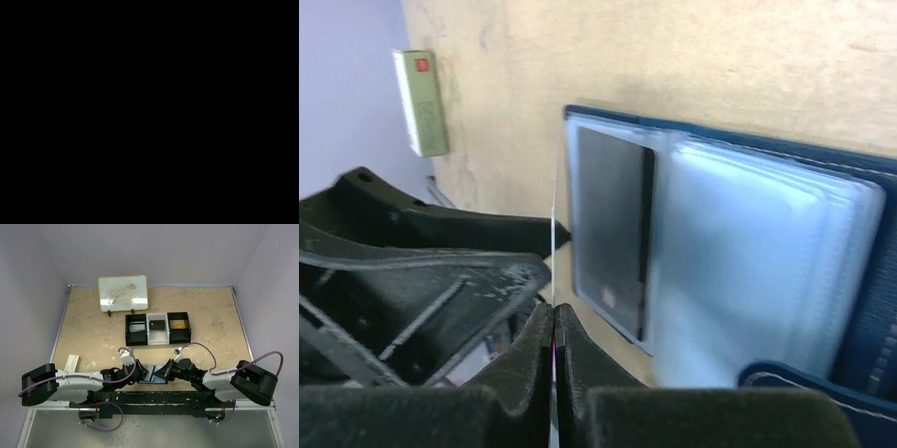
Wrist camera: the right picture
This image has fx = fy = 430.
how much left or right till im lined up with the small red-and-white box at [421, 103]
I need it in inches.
5.8 inches left.
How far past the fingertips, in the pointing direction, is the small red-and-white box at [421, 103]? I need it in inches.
14.0 inches.
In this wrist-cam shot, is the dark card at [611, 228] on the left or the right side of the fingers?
Right.
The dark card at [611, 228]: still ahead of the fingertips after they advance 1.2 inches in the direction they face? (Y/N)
Y.
